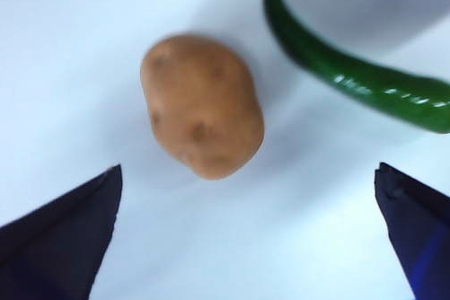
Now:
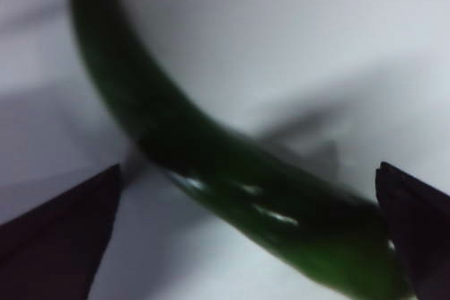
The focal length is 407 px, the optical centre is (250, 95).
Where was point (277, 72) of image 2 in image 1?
[394, 31]
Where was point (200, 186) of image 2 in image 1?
[360, 85]
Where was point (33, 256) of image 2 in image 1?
on the gripper
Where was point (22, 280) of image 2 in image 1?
on the gripper
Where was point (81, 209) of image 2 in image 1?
on the gripper
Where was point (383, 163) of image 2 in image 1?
on the gripper
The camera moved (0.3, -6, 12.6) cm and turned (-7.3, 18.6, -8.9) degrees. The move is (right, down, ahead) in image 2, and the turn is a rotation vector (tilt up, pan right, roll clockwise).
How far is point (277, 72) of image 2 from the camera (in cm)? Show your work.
Match in image 1: (394, 31)
Lens distortion: small
Corrected for the turn = (394, 31) rotated by (7.3, -18.6, 8.9) degrees = (270, -6)
Shift in y = -6 - 72 = -78 px
Pixels from centre = -6 - 95 = -101 px
Depth = (focal length × move down - pixels from centre × move ahead) / shift = (407 × (-6) - (-101) × 12.6) / (-78) = (-2442 - (-1272.6)) / (-78) = -1169.4 / (-78) = 15.0 cm
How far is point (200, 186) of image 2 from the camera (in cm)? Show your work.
Match in image 1: (360, 85)
Lens distortion: small
Corrected for the turn = (360, 85) rotated by (7.3, -18.6, 8.9) degrees = (230, 40)
Shift in y = 40 - 186 = -146 px
Pixels from centre = 40 - 95 = -55 px
Depth = (focal length × move down - pixels from centre × move ahead) / shift = (407 × (-6) - (-55) × 12.6) / (-146) = (-2442 - (-693)) / (-146) = -1749 / (-146) = 12.0 cm
